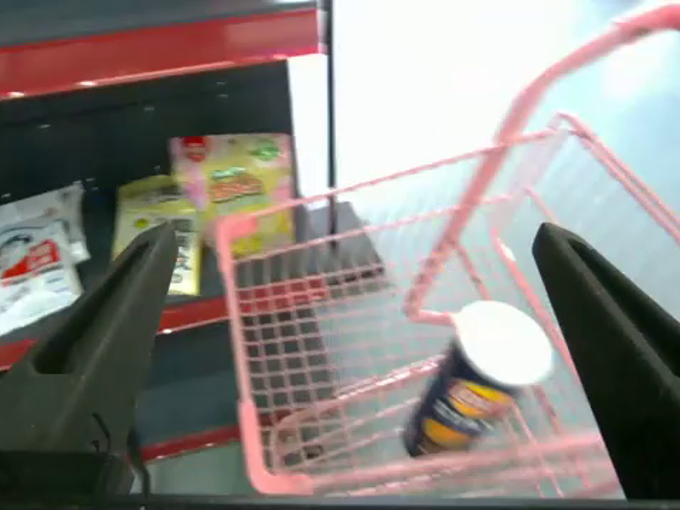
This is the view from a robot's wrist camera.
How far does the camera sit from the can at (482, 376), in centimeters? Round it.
~34 cm
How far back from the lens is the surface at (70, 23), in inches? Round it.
~16 in
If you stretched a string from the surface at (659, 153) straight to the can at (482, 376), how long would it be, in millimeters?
~1739 mm
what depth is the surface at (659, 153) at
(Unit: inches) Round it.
~66 in
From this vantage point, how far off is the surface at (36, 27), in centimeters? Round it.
~39 cm
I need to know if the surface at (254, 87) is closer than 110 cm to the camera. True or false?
true
